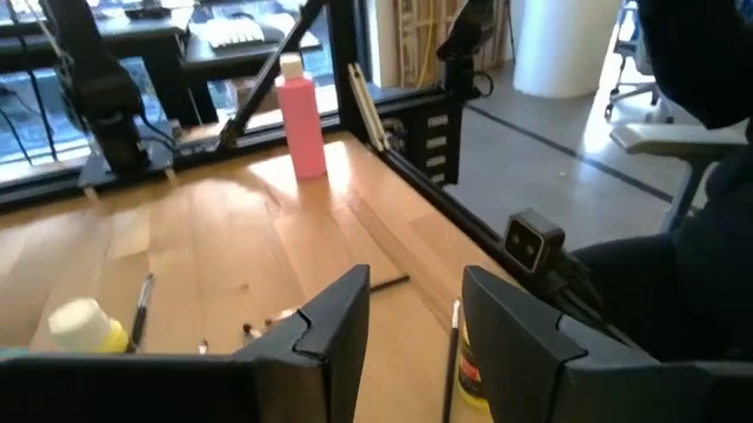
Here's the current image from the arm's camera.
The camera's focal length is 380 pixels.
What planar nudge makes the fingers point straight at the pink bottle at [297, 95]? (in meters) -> 0.118 to the left / 0.034 up
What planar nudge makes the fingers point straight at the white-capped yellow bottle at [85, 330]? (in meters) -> 0.189 to the left / 0.089 down
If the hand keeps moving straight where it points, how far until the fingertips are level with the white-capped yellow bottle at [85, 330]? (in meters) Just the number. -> 0.094
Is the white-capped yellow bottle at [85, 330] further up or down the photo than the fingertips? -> down
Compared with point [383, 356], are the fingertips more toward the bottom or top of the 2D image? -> top
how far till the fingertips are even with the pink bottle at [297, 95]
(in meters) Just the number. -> 0.411
